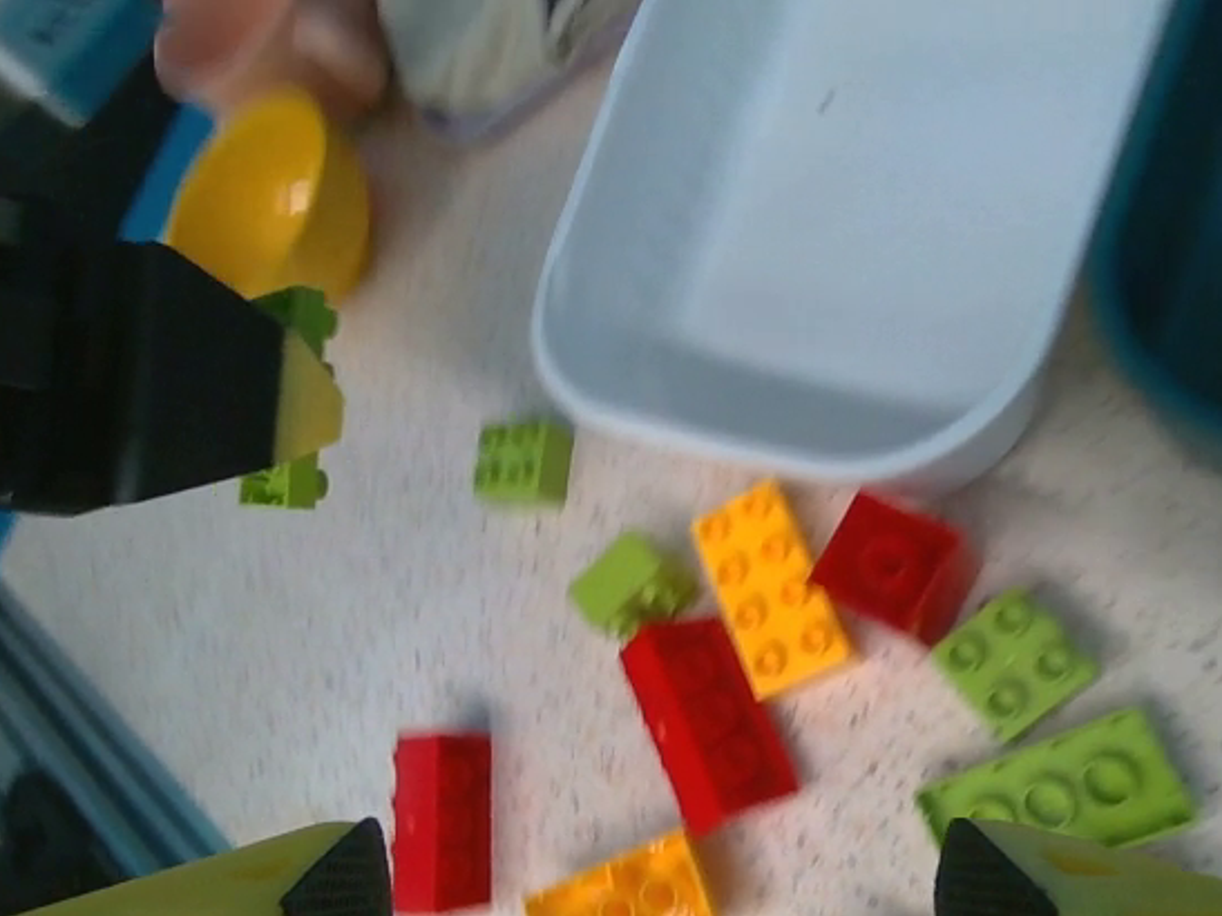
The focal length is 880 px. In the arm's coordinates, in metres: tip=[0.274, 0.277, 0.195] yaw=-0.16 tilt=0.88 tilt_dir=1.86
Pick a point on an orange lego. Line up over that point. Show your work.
Orange lego: pixel (619, 903)
Spot straight below the gripper: (959, 834)
Error right in the picture ≈ -0.101 m
Error up in the picture ≈ -0.020 m
Picture right, in the arm's axes = (cos(yaw), sin(yaw)) = (cos(-0.16), sin(-0.16)) = (0.987, -0.159)
Picture up, in the arm's axes = (-sin(yaw), cos(yaw)) = (0.159, 0.987)
Move = error right · picture right + error up · picture up = -0.101 · (0.987, -0.159) + (-0.020) · (0.159, 0.987) = (-0.103, -0.004) m
Goal = tip + move = (0.274, 0.277) + (-0.103, -0.004) = (0.171, 0.273) m
Distance to move = √((-0.103)² + (-0.004)²) = 0.103 m
Lined up already (within 0.02 m)? 0.103 ≥ 0.02, so no
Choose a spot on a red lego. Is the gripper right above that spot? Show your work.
Red lego: pixel (707, 720)
Spot straight below the gripper: (959, 834)
Error right in the picture ≈ -0.066 m
Error up in the picture ≈ 0.033 m
Picture right, in the arm's axes = (cos(yaw), sin(yaw)) = (cos(-0.16), sin(-0.16)) = (0.987, -0.159)
Picture up, in the arm's axes = (-sin(yaw), cos(yaw)) = (0.159, 0.987)
Move = error right · picture right + error up · picture up = -0.066 · (0.987, -0.159) + 0.033 · (0.159, 0.987) = (-0.060, 0.043) m
Goal = tip + move = (0.274, 0.277) + (-0.060, 0.043) = (0.214, 0.320) m
Distance to move = √((-0.060)² + 0.043²) = 0.074 m
Lined up (within 0.02 m)? 0.074 ≥ 0.02, so no
